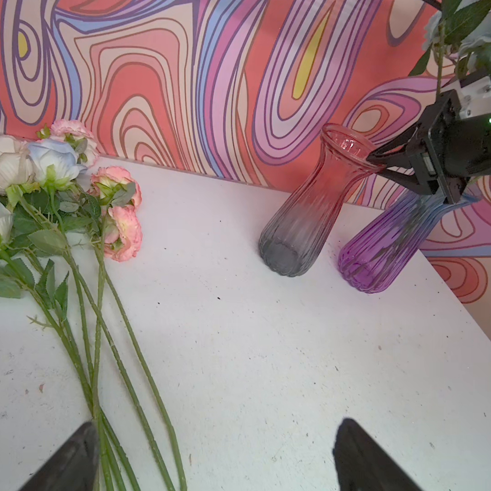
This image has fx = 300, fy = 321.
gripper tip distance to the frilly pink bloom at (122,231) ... 351 mm
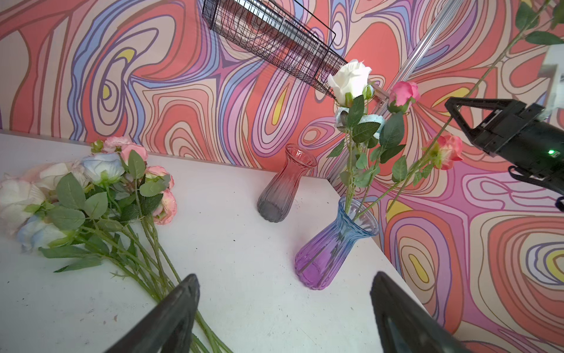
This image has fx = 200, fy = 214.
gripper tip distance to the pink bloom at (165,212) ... 423 mm
